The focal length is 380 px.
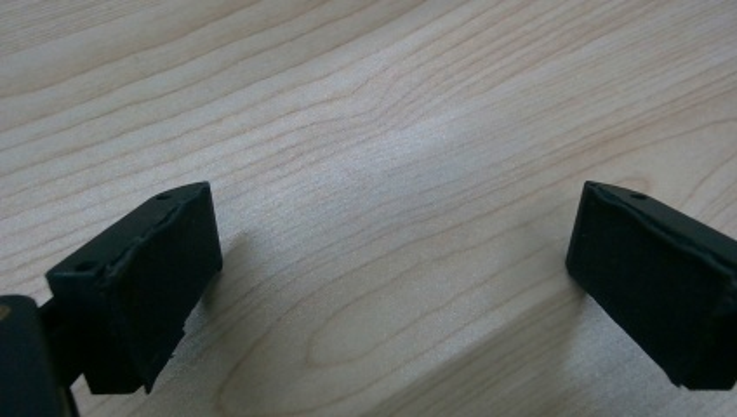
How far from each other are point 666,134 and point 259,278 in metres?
0.127

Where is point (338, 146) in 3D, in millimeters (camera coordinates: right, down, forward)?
(-9, -18, 111)

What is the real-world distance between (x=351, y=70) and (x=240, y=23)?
0.141 feet

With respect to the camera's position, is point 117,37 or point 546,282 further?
point 117,37

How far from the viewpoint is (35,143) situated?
110 millimetres

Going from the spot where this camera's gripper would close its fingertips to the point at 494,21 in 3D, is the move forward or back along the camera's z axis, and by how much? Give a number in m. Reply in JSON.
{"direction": "forward", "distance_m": 0.019}

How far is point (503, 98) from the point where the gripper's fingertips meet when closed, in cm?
5.0

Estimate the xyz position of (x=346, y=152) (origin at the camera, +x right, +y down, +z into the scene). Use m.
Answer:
(-0.006, -0.017, 0.111)

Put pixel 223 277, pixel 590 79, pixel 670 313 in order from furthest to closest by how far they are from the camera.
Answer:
pixel 590 79 → pixel 223 277 → pixel 670 313

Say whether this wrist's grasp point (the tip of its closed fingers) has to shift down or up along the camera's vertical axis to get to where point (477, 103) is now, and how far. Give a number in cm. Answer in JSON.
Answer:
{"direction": "up", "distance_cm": 3.5}

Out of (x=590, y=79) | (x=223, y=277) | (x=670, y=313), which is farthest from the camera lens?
(x=590, y=79)

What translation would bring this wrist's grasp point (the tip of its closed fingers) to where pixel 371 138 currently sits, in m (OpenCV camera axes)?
(-0.009, -0.023, 0.001)

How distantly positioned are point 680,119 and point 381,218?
0.100 meters

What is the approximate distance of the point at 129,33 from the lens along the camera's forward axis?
125mm

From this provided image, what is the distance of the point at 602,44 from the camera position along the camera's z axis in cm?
12.8

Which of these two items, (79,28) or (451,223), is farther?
(79,28)

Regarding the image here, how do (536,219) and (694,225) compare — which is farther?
(536,219)

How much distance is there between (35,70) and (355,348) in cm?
13.2

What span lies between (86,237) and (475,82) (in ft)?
0.399

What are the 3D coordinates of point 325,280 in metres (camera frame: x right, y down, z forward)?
(-0.011, 0.018, 0.097)

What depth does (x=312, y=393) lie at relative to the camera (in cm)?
8.8

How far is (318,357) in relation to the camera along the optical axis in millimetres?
90

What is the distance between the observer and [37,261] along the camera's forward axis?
0.098 metres

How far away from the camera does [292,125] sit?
114 millimetres

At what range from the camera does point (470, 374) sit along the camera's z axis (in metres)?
0.089

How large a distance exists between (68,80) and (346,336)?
0.117 metres

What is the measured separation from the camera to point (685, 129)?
0.116m
